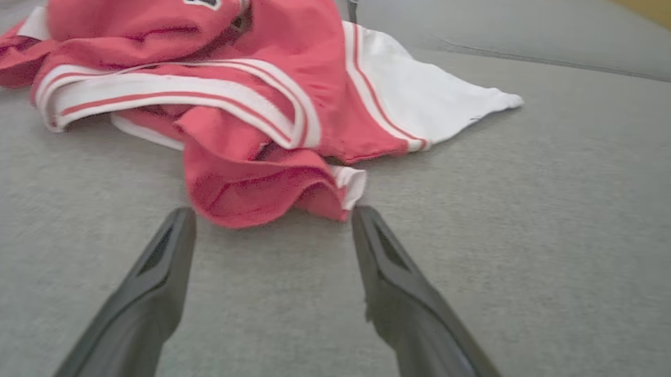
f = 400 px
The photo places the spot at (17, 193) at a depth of 176 mm.
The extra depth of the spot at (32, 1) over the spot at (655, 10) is 553 mm.
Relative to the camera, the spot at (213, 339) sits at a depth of 142 mm.
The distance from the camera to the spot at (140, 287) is 74 mm.
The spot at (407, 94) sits 304 mm from the camera.
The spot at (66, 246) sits 159 mm from the camera.
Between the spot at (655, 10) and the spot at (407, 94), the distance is 1016 mm.
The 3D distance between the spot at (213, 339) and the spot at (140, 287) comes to 77 mm.
